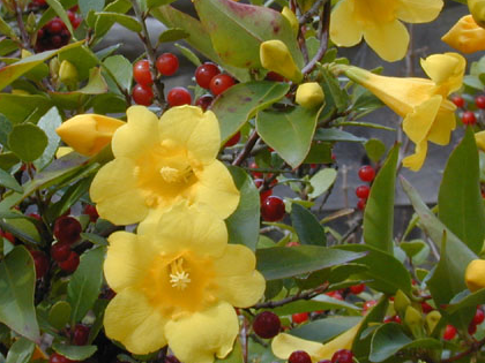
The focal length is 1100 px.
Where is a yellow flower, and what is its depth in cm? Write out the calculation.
Position in the image: (179, 286)
Opposite edges: (137, 354), (219, 219)
Apparent size = √((219 - 137)² + (354 - 219)²) = 158 px
True size ≈ 3.3 cm
Depth = focal length · true size / apparent size = 1100 · 3.3 / 158 = 23.0 cm
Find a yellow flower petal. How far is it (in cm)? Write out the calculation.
Position in the image: (203, 335)
Opposite edges: (172, 349), (237, 319)
Apparent size = √((237 - 172)² + (349 - 319)²) = 72 px
True size ≈ 1.5 cm
Depth = focal length · true size / apparent size = 1100 · 1.5 / 72 = 22.9 cm
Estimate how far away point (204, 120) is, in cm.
23.1
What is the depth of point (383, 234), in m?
0.273
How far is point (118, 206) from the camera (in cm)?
23.5
